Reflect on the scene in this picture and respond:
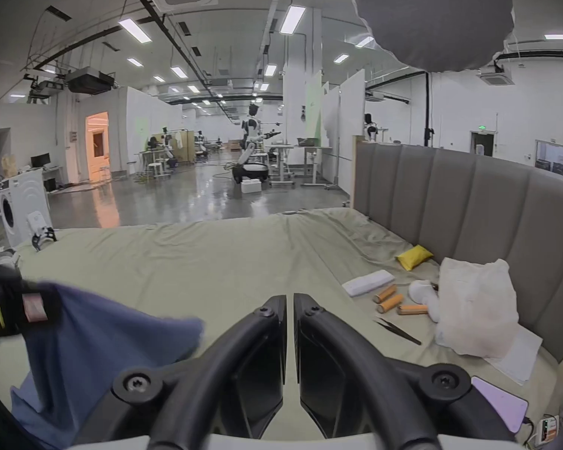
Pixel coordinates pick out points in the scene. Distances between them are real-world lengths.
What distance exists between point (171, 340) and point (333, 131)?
3.655m

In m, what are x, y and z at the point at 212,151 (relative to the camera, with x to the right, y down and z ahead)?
(-2.279, -2.372, 6.418)

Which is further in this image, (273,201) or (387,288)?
(273,201)

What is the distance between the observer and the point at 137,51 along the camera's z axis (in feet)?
13.170

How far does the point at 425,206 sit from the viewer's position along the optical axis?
571 millimetres

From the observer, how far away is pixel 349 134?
2.649 m

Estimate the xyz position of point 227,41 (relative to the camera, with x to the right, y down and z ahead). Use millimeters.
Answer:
(-1905, -5912, 5020)

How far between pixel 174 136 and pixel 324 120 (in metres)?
4.960

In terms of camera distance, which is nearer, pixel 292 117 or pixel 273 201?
pixel 273 201

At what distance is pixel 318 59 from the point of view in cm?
467.3

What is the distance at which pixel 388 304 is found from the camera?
1.397 feet

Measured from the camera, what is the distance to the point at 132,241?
2.417 ft

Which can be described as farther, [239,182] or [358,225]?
[239,182]

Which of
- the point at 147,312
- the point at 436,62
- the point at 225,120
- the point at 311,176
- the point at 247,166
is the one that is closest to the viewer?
the point at 147,312

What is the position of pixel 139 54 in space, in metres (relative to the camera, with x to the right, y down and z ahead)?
(-4.681, -5.205, 4.228)

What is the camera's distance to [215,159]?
6387 millimetres

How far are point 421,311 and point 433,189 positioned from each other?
36.7 cm

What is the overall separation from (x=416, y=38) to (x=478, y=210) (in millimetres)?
850

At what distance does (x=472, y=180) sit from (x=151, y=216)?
309.6 cm

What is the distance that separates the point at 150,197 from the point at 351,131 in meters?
3.537

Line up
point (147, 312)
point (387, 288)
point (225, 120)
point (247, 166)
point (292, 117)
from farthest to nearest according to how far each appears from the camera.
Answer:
point (225, 120)
point (292, 117)
point (247, 166)
point (387, 288)
point (147, 312)

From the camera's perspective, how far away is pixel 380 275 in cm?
52.3

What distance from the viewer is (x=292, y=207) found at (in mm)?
2650
